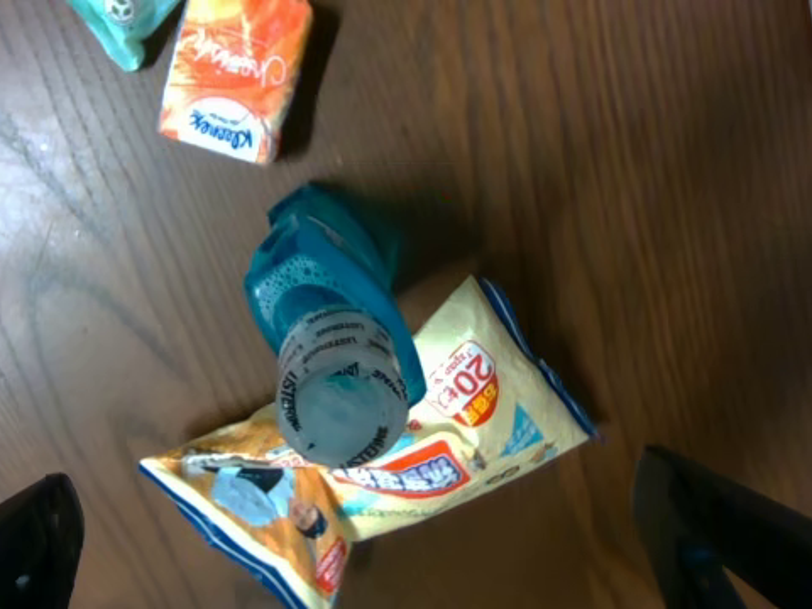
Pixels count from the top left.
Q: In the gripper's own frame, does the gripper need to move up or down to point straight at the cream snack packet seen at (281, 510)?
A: Down.
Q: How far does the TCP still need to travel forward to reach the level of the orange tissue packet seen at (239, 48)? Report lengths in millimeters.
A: Roughly 186 millimeters.
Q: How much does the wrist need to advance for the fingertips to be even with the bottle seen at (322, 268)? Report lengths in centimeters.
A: Roughly 8.0 centimeters.
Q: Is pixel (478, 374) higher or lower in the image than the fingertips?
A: Higher.
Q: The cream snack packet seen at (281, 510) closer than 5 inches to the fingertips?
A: No.
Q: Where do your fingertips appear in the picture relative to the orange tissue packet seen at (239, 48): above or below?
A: Below.
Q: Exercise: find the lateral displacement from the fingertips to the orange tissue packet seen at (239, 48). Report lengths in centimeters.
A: Left 4.4 centimeters.
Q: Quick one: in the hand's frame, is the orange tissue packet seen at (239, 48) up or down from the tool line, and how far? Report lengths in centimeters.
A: Up 7.3 centimeters.
